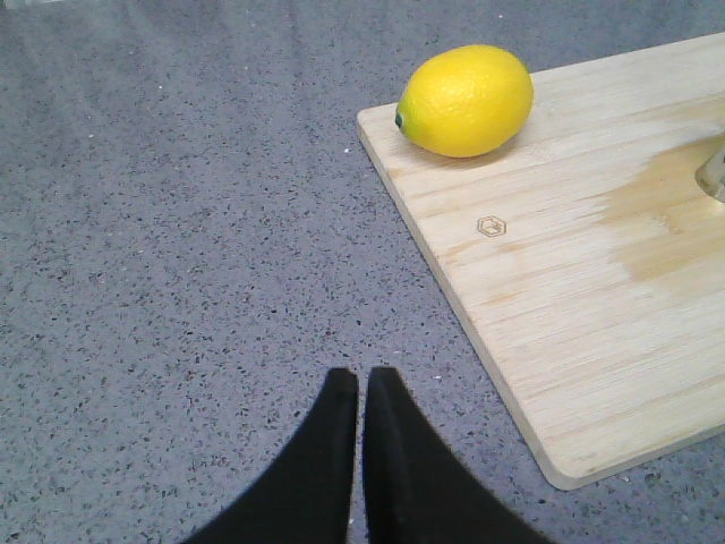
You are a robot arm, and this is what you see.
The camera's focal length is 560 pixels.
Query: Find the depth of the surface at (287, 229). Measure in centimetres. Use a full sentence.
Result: The estimated depth of the surface at (287, 229) from the camera is 34.9 cm.
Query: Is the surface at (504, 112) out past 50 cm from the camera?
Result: no
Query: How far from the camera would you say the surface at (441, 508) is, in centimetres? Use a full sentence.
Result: From the viewpoint of this photo, the surface at (441, 508) is 6.8 cm away.
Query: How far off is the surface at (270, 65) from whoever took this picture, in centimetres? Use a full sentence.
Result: Looking through the camera, the surface at (270, 65) is about 47.7 cm away.
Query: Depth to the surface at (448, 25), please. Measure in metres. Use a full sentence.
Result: In camera coordinates, the surface at (448, 25) has a depth of 0.517 m.
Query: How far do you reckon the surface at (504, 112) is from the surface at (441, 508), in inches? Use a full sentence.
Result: The real-world distance between the surface at (504, 112) and the surface at (441, 508) is approximately 11.5 in.
